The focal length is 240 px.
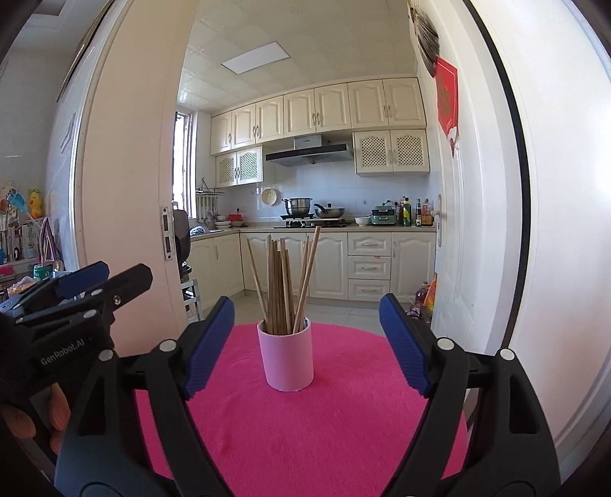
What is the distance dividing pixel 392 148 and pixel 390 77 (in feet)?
2.659

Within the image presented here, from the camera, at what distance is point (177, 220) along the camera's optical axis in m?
0.980

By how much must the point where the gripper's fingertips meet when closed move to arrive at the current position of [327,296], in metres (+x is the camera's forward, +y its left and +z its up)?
(2.247, -0.211, -0.584)

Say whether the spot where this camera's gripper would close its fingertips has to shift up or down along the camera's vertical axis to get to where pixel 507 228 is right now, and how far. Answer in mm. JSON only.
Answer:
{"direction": "up", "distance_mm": 50}

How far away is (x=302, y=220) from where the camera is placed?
2.535 metres

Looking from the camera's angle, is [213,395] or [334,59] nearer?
[213,395]

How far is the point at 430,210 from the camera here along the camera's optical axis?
6.645 ft

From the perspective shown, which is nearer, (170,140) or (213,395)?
(213,395)

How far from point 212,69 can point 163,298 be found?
2208 millimetres

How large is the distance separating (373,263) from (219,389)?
200.0cm

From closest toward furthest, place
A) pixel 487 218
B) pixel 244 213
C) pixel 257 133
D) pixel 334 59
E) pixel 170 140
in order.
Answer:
pixel 487 218
pixel 170 140
pixel 334 59
pixel 257 133
pixel 244 213

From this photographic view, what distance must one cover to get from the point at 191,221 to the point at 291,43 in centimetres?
226.1

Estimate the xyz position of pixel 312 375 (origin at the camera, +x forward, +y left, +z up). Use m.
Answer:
(0.342, -0.009, -0.230)

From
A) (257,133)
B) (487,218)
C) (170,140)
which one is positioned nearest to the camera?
(487,218)

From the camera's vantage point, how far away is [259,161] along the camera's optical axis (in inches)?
108.39

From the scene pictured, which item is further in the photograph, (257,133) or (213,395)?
(257,133)

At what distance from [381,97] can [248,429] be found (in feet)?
8.557

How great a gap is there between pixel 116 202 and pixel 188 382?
1.769 ft

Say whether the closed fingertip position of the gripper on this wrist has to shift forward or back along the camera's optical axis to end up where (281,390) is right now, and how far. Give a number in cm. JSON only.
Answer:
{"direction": "forward", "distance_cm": 18.5}

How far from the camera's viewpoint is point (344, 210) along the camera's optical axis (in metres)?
2.639

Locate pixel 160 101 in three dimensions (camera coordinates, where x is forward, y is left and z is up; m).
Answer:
(0.480, 0.407, 0.372)

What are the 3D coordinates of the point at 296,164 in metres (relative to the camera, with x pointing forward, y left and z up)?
(2.790, 0.130, 0.861)

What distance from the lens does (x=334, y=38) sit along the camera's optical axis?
1422mm

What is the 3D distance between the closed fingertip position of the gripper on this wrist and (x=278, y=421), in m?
0.249

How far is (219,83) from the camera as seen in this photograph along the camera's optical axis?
2.047 meters

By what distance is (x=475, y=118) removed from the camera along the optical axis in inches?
16.04

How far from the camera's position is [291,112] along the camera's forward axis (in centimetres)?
241.7
